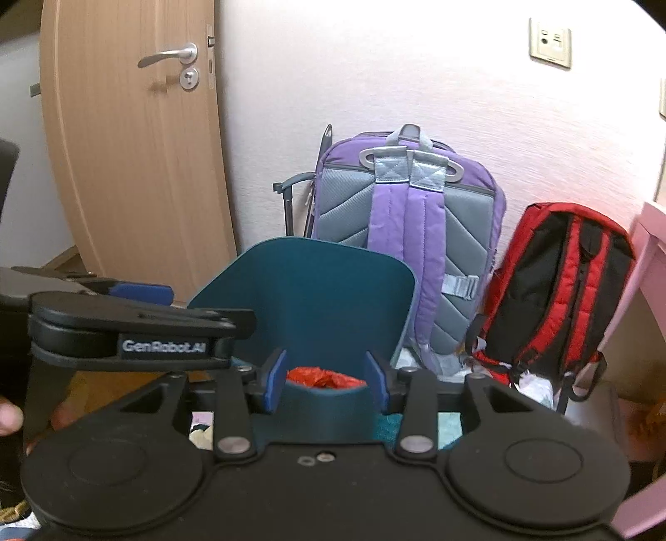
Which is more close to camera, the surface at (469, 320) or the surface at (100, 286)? surface at (100, 286)
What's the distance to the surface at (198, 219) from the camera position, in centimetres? 77.9
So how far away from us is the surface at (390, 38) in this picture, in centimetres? 45.1
